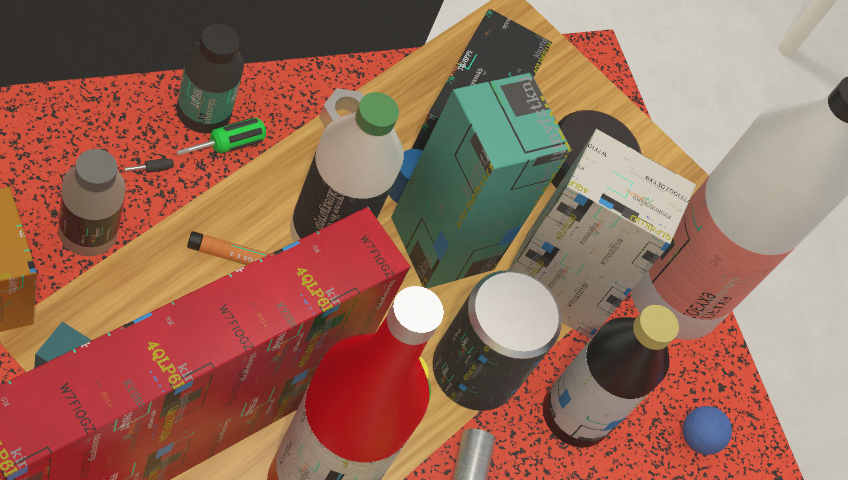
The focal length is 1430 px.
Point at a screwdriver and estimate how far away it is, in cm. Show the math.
Location: (233, 136)
Endpoints: (176, 153), (264, 127)
Size in the image = √((264 − 176)² + (153 − 127)²) = 92 px
True size ≈ 7.7 cm
Distance = focal length × true size ÷ size in the image = 1430 × 7.7 ÷ 92 = 119.7 cm
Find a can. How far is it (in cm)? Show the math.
Location: (496, 340)
Endpoints: (459, 311), (532, 370)
Size in the image = √((532 − 459)² + (370 − 311)²) = 94 px
True size ≈ 7.1 cm
Distance = focal length × true size ÷ size in the image = 1430 × 7.1 ÷ 94 = 108.0 cm
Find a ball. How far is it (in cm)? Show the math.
Location: (707, 430)
Endpoints: (683, 430), (731, 430)
Size in the image = 731 − 683 = 48 px
True size ≈ 3.8 cm
Distance = focal length × true size ÷ size in the image = 1430 × 3.8 ÷ 48 = 113.2 cm
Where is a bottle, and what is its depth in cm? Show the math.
Location: (91, 204)
Endpoints: (61, 199), (122, 205)
Size in the image = √((122 − 61)² + (205 − 199)²) = 61 px
True size ≈ 4.5 cm
Distance = focal length × true size ÷ size in the image = 1430 × 4.5 ÷ 61 = 105.5 cm
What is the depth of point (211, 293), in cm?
92.2
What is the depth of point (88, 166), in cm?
105.6
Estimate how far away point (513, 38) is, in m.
1.246
